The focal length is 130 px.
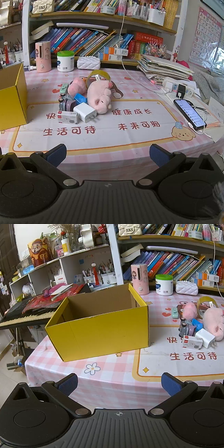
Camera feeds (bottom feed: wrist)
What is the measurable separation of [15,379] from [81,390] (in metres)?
1.613

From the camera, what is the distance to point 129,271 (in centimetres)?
71.6

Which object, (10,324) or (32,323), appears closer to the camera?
(32,323)

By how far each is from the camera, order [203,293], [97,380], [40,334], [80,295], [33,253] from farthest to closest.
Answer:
[40,334] → [33,253] → [203,293] → [80,295] → [97,380]

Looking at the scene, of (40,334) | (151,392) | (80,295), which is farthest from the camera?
(40,334)

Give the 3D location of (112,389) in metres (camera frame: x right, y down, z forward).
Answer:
(0.001, 0.120, 0.272)

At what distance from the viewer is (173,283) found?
0.596 metres

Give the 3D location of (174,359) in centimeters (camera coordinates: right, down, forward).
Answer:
(14.8, 5.6, 27.4)

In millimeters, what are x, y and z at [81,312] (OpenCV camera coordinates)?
(-117, -90, 471)

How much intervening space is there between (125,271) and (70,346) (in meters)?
0.640

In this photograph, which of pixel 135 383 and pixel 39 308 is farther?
pixel 39 308

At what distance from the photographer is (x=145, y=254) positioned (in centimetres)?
63.0

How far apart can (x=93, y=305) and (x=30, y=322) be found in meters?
0.472

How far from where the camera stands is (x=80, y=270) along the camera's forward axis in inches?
38.12

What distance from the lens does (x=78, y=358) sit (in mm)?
331

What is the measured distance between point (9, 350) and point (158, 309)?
260.7cm

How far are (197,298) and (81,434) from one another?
0.701 m

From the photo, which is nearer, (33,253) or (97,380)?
(97,380)

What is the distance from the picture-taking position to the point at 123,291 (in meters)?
0.437

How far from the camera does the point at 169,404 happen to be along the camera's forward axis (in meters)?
0.062

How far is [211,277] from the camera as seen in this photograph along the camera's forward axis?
523 mm

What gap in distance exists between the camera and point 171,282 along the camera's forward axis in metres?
0.542

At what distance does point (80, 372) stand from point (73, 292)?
0.538 m
